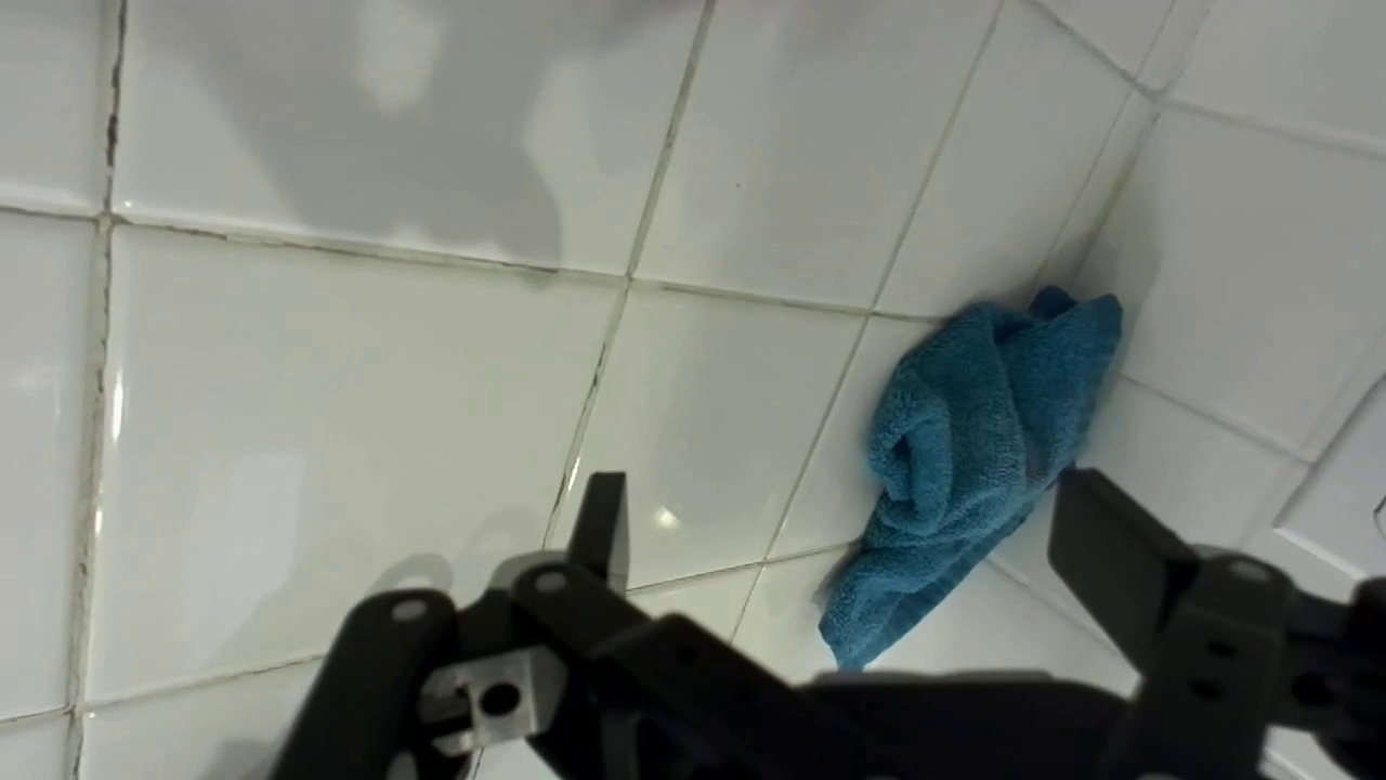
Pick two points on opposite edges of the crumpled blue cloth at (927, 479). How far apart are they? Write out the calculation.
Actual size ≈ 16.8 cm
Endpoints: (827, 599), (1078, 301)
Size in the image = √((1078 - 827)² + (599 - 301)²) = 390 px
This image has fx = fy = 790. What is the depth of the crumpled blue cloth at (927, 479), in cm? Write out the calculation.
Distance = focal length × actual size / size in the image = 790 × 16.8 / 390 = 34.0 cm
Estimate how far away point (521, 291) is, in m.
0.191
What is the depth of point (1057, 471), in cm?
34.9
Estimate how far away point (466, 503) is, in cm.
21.3
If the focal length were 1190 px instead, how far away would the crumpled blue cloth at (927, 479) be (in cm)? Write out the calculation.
Distance = focal length × actual size / size in the image = 1190 × 16.8 / 390 = 51.3 cm
